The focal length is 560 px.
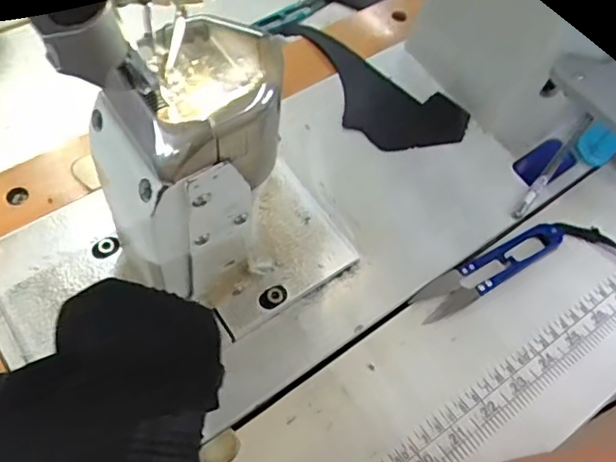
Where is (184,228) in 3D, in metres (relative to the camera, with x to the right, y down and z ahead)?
(-0.051, -0.001, 0.233)

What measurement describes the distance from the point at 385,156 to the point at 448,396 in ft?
0.568

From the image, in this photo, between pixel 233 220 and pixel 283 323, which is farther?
pixel 283 323

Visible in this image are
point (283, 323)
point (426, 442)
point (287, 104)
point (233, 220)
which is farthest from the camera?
point (287, 104)

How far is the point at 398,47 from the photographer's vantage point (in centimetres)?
45.9

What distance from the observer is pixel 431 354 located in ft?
1.155

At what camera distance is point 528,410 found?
342mm

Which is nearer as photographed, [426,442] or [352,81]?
[426,442]

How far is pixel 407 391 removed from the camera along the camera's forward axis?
0.338 meters

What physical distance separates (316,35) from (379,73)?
6.2cm

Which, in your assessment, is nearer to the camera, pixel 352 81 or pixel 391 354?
pixel 391 354

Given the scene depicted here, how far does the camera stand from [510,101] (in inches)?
15.72

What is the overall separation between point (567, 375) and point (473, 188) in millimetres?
142

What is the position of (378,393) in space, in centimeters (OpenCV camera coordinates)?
(4.2, 9.6, 33.4)

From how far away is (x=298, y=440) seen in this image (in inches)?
12.45

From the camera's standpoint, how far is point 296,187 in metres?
0.387

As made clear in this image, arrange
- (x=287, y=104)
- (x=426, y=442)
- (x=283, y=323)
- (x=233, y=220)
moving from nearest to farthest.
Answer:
(x=233, y=220) < (x=426, y=442) < (x=283, y=323) < (x=287, y=104)

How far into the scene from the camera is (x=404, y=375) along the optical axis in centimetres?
34.4

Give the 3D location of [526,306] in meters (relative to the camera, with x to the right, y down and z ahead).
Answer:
(0.139, 0.048, 0.359)

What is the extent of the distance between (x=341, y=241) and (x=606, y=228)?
0.768ft

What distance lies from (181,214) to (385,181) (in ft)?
0.698

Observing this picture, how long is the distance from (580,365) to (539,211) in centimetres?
10.7

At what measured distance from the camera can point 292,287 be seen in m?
0.352
